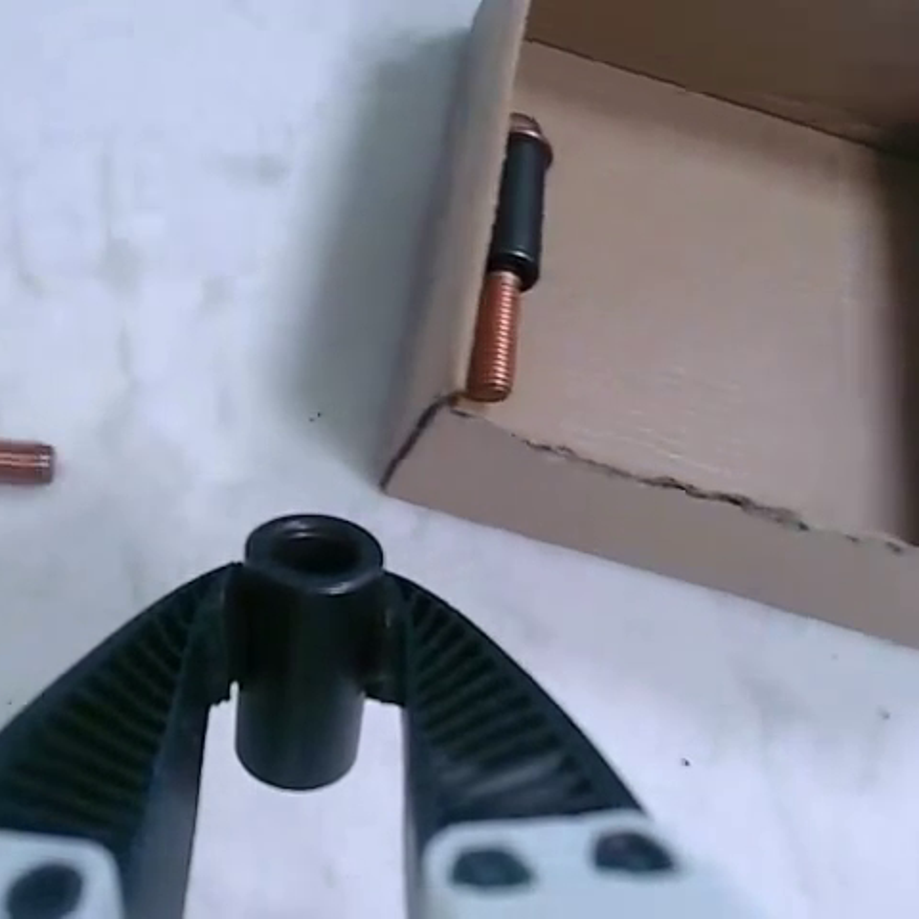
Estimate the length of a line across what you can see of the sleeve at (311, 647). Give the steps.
Real size ≈ 4.1 cm
Endpoints: (311, 515), (311, 789)
Size in the image = 789 - 515 = 274 px
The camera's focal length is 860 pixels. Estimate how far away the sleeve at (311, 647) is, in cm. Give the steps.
Depth = focal length × real size / size in the image = 860 × 4.1 / 274 = 12.9 cm
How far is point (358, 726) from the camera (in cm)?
13.2
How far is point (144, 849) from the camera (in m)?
0.080
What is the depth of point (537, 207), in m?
0.203
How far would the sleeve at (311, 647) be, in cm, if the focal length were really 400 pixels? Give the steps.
Depth = focal length × real size / size in the image = 400 × 4.1 / 274 = 6.0 cm
